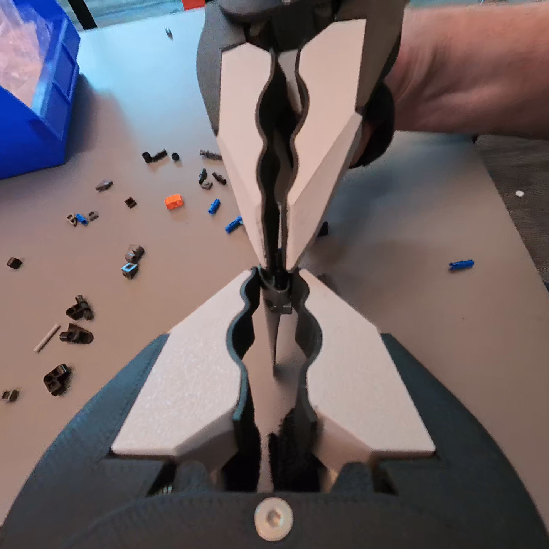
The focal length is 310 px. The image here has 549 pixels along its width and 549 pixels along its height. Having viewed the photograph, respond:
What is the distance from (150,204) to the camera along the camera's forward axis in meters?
0.293

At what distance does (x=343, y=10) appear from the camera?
138mm

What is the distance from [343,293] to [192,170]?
0.192 meters

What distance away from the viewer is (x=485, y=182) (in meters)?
0.257

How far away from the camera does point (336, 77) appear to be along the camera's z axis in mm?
130

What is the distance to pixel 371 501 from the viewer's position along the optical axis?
48 mm

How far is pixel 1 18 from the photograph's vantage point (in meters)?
0.354

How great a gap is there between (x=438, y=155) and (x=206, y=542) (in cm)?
31.2

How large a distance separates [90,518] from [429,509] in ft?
0.190

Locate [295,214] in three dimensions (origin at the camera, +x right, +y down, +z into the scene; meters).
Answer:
(0.008, -0.022, 0.123)

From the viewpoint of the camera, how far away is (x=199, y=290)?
0.785ft

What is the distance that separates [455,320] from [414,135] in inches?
7.15

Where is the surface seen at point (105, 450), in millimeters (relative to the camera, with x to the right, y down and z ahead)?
(-34, 36, 60)

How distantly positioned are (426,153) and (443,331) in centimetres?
16.5

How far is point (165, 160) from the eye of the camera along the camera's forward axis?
0.324 m

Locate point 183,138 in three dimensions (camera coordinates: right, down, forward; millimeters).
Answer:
(-94, -137, 337)

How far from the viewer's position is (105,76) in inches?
16.63
